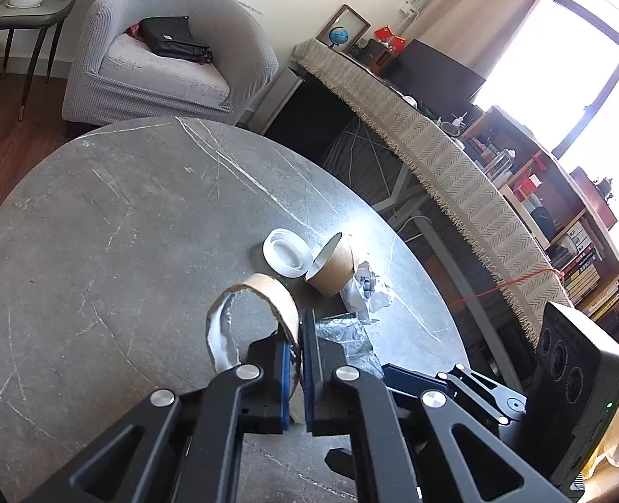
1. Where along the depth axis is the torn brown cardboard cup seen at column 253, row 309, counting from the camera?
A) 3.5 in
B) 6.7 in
B) 6.7 in
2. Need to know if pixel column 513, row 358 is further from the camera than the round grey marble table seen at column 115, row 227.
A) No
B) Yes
B) Yes
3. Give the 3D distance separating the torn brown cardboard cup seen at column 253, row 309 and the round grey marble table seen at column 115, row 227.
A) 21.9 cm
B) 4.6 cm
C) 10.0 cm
C) 10.0 cm
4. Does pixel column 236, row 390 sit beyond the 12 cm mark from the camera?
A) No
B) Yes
A) No
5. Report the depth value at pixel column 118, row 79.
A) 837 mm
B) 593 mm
B) 593 mm
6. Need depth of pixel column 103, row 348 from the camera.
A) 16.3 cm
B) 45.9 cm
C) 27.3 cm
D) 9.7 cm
D) 9.7 cm
